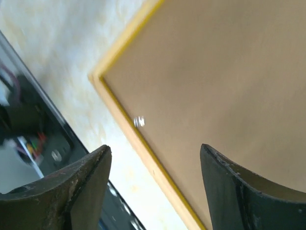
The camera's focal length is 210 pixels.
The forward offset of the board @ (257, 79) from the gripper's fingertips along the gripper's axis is 4 in.
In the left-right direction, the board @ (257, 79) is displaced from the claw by 4 in to the right.
